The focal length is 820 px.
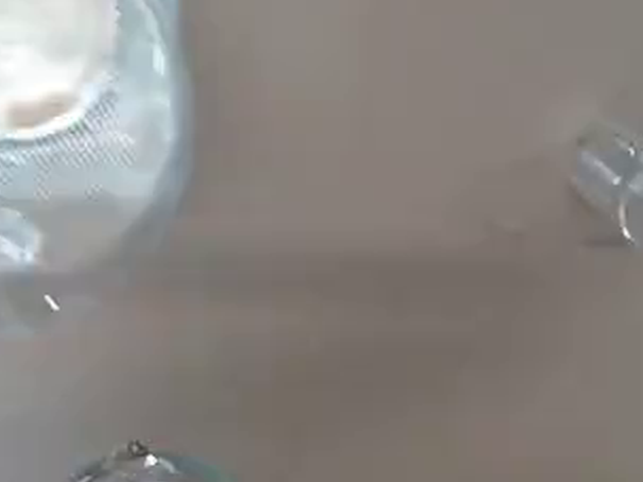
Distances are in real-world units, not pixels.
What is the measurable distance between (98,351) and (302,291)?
0.414ft

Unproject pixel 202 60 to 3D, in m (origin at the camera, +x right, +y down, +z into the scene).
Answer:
(-0.060, -0.091, 0.412)

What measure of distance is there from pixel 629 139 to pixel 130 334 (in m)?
0.312

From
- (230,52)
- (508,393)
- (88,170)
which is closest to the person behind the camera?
(88,170)

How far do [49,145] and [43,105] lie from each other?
0.015 m

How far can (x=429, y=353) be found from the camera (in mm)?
544

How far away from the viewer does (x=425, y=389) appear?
1.830 ft

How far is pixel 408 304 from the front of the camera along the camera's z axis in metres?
0.520

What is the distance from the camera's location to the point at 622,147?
0.508 m

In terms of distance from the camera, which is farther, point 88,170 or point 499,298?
point 499,298

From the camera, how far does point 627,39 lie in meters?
0.475

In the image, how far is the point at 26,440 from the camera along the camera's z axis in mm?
490

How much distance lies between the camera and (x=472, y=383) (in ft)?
1.856

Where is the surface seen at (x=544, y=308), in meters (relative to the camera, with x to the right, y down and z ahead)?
(0.141, 0.044, 0.552)

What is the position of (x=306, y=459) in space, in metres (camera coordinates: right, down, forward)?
(-0.011, 0.149, 0.560)

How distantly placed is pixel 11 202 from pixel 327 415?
1.032ft

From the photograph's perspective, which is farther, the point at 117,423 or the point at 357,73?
the point at 117,423

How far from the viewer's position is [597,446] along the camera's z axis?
2.068 ft

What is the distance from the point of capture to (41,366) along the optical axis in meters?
0.468

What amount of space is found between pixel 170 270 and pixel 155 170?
17.7cm

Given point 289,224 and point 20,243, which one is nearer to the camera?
point 20,243

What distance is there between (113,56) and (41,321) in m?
0.234

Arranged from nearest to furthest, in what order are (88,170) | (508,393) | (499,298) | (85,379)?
1. (88,170)
2. (85,379)
3. (499,298)
4. (508,393)
